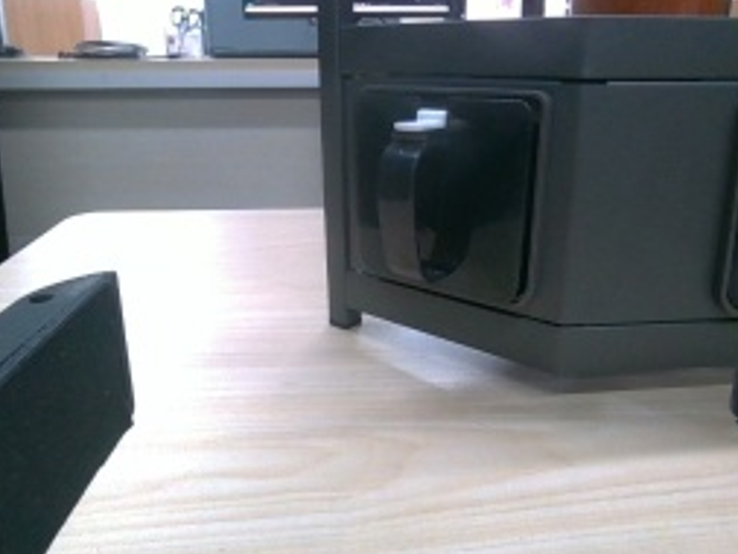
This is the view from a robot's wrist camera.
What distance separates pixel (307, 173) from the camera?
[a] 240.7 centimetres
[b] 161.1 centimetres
[b] 161.1 centimetres
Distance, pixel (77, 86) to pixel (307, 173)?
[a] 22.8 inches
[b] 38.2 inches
[a] 22.8 inches
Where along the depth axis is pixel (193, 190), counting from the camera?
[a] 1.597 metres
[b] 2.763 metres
[a] 1.597 metres
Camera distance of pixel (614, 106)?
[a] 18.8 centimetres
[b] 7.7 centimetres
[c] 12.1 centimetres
[a] 18.8 centimetres
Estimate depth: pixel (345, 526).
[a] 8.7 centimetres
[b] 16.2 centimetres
[b] 16.2 centimetres
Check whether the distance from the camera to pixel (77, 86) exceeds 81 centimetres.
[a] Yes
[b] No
[a] Yes
